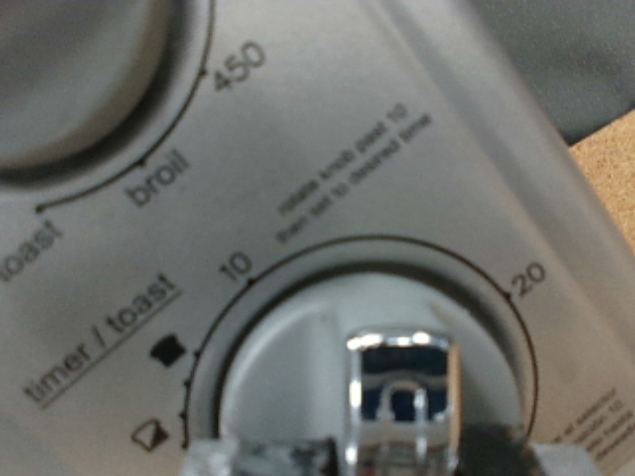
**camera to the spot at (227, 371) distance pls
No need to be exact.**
Approximately 7 cm.

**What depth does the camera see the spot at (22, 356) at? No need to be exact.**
The spot at (22, 356) sits about 7 cm away.

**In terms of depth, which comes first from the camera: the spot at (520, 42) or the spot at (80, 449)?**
The closer one is the spot at (80, 449).

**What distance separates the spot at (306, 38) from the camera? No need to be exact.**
That's 6 cm.

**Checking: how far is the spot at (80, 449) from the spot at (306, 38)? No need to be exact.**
About 5 cm, straight-line.

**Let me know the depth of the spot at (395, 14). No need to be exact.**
About 6 cm.

